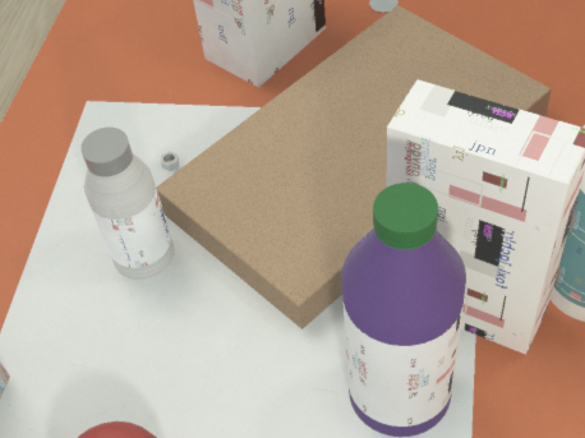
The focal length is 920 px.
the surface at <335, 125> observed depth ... 68.0 cm
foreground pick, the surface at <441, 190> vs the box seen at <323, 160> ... The surface at <441, 190>
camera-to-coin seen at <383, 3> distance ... 80.3 cm
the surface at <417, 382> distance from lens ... 50.2 cm
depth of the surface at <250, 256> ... 61.2 cm
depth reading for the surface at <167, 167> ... 70.4 cm
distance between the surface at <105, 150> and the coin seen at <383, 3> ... 33.6 cm
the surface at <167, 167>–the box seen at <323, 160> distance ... 12.5 cm
